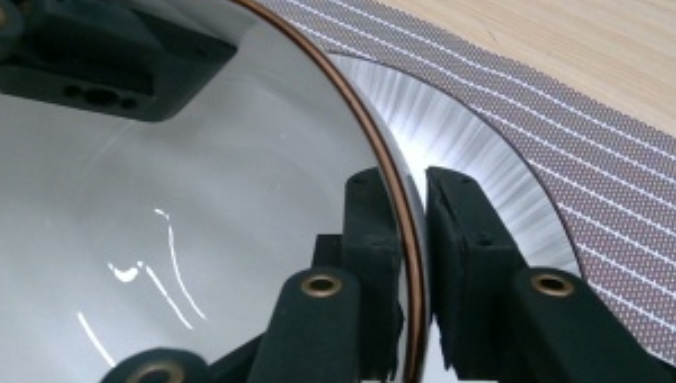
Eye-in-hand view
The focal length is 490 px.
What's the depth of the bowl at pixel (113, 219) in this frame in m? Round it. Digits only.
0.14
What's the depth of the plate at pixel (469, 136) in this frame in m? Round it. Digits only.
0.17
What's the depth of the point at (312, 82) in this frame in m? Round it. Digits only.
0.10
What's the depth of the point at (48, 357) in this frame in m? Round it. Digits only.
0.13
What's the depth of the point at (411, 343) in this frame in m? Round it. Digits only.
0.07
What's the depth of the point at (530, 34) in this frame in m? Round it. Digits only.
0.24
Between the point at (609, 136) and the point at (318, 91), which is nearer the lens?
point at (318, 91)
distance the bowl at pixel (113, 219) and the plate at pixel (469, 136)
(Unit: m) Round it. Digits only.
0.12
